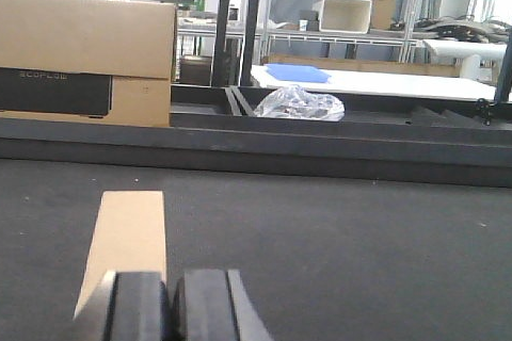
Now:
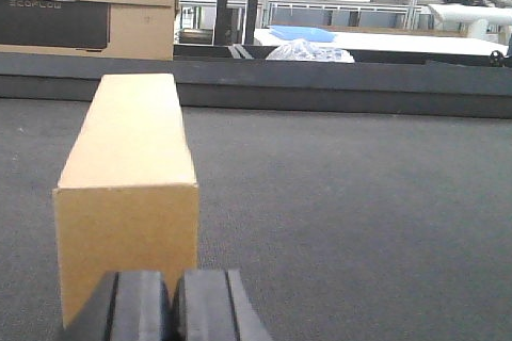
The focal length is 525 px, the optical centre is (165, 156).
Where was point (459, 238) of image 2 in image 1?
[415, 325]
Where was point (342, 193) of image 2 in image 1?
[317, 274]
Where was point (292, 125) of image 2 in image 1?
[278, 193]
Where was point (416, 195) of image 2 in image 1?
[383, 277]
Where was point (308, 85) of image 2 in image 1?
[294, 152]
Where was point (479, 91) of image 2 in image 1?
[453, 160]
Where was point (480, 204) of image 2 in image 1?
[440, 287]
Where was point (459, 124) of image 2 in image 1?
[433, 192]
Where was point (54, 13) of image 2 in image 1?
[60, 83]
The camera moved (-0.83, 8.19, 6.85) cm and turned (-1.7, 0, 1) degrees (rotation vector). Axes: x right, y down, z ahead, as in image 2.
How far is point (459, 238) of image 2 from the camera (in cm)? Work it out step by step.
In image 1: (415, 325)
Lens distortion: small
Without the rotation = (415, 325) rotated by (1.7, 0, -1) degrees = (416, 304)
Parallax in y = 304 − 238 = 66 px
Pixels from centre = 304 − 156 = 148 px
Depth = (focal length × move down − pixels from centre × move ahead) / parallax = (525 × 8.19 − 148 × 6.85) / 66 = (4299.75 − 1013.8) / 66 = 3285.95 / 66 = 49.8 cm
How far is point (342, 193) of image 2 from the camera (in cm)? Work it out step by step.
In image 1: (317, 274)
Lens distortion: small
Without the rotation = (317, 274) rotated by (1.7, 0, -1) degrees = (318, 255)
Parallax in y = 255 − 193 = 62 px
Pixels from centre = 255 − 156 = 99 px
Depth = (focal length × move down − pixels from centre × move ahead) / parallax = (525 × 8.19 − 99 × 6.85) / 62 = (4299.75 − 678.15) / 62 = 3621.6 / 62 = 58.4 cm
